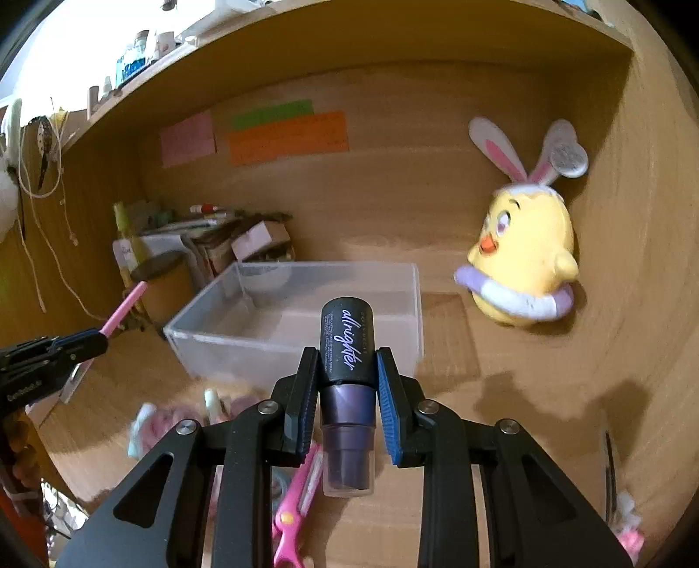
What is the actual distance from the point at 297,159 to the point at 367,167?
112 millimetres

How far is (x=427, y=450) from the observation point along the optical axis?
0.06 m

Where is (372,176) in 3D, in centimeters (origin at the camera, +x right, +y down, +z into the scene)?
(4.2, -17.0, 38.0)

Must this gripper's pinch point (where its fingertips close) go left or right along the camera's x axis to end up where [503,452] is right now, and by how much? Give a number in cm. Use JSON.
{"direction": "right", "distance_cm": 4.1}

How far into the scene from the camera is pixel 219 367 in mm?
257

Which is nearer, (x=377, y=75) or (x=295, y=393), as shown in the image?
(x=295, y=393)

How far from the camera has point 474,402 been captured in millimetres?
223

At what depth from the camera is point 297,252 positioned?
47.0 centimetres

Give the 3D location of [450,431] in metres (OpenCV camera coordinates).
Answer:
(0.030, 0.040, 0.064)

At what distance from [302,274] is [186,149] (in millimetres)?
357

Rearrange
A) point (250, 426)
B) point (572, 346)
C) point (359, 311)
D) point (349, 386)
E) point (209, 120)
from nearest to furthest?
point (250, 426) → point (349, 386) → point (359, 311) → point (572, 346) → point (209, 120)

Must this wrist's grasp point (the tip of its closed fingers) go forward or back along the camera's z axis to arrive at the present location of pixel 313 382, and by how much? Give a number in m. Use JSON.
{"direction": "back", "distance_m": 0.036}

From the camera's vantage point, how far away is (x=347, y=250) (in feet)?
1.48

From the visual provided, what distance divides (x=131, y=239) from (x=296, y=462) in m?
0.44

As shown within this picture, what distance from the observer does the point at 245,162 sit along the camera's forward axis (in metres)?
0.41

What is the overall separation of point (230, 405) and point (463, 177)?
425mm

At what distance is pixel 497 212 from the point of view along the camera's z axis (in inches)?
10.91

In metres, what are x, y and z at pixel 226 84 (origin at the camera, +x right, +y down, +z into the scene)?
(-0.179, -0.312, 0.290)

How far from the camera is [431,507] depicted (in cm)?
4.1

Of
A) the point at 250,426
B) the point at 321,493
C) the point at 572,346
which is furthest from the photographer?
the point at 572,346

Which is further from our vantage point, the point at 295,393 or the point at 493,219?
the point at 493,219

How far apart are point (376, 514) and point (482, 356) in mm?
204

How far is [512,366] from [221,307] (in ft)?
1.22

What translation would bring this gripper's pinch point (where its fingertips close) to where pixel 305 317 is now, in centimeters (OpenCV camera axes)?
(-5.6, 0.3, 24.7)

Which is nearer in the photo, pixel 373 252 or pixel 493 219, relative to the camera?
pixel 493 219

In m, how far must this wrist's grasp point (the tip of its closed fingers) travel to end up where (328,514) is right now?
0.13

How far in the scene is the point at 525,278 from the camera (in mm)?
243
